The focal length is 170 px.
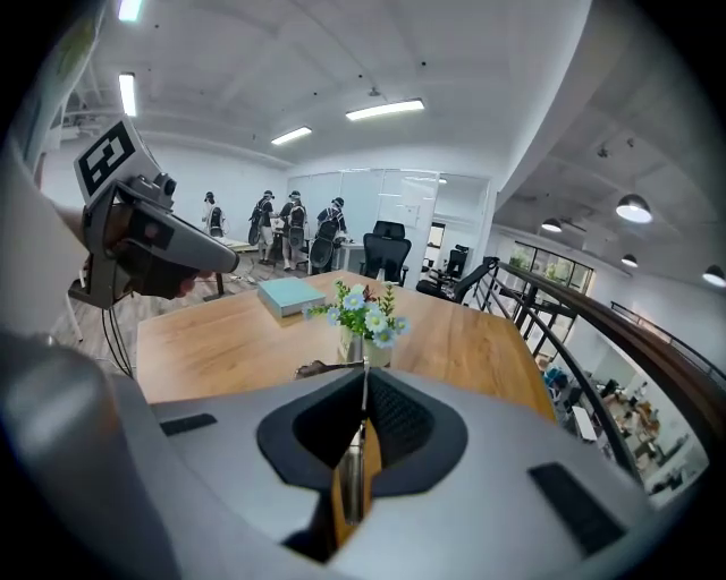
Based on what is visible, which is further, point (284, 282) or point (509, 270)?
point (509, 270)

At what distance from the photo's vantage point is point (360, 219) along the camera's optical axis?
10.906 ft

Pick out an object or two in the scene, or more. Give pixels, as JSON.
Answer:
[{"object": "small pot", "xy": [379, 355]}]

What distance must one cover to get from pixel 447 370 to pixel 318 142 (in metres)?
4.886

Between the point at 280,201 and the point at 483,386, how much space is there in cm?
542.5

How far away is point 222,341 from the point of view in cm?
33.8

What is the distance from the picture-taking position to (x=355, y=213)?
3.345m

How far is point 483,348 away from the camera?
0.428 metres

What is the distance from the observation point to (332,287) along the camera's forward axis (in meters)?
0.710

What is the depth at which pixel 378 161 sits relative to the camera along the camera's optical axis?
2.894 meters

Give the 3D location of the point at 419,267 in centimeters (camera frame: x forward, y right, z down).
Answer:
(303.4, 90.6, -34.0)

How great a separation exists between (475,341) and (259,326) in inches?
25.20

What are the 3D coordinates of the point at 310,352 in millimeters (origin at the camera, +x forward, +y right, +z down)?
(379, -142, 159)

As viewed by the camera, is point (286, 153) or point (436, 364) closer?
point (436, 364)

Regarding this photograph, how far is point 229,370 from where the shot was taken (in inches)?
10.78

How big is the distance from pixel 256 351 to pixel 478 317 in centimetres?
77.4

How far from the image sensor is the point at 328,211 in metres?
2.467

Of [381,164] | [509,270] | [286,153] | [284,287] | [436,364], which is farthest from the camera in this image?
[286,153]
